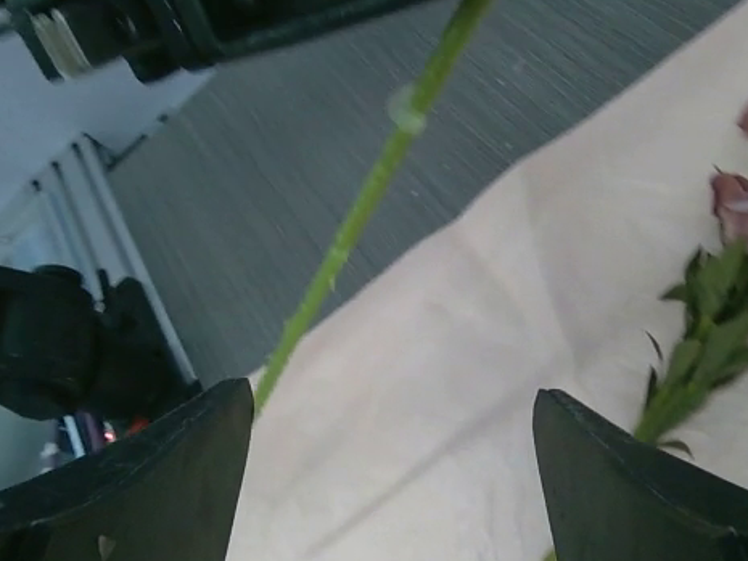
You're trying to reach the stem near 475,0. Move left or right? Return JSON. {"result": "right"}
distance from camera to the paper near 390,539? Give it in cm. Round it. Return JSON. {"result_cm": 37}
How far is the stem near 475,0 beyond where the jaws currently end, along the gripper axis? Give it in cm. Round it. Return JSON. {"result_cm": 3}
